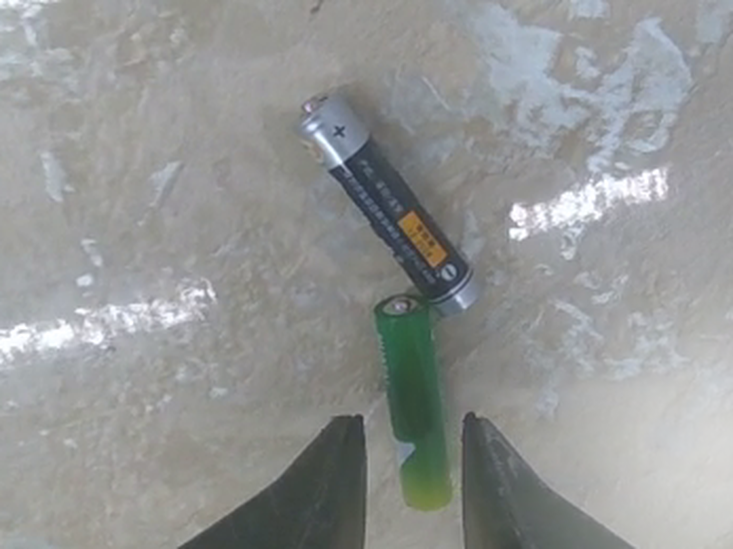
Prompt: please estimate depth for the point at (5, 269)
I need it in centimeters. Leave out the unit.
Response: 15.4

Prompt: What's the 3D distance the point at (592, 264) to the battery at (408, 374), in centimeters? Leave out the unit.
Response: 3.9

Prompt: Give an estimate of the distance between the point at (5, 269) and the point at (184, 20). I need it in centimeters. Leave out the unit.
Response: 5.6

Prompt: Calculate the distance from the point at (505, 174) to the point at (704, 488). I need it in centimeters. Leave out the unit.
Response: 8.2

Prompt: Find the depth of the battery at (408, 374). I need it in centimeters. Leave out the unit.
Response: 14.9

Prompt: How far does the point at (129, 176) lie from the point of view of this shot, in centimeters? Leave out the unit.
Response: 14.6

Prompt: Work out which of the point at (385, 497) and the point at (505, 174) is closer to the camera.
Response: point at (505, 174)

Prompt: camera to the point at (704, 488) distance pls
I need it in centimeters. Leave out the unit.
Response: 16.8

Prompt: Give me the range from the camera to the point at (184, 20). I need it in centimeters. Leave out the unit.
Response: 13.6

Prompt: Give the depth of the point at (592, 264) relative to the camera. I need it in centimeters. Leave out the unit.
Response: 15.0

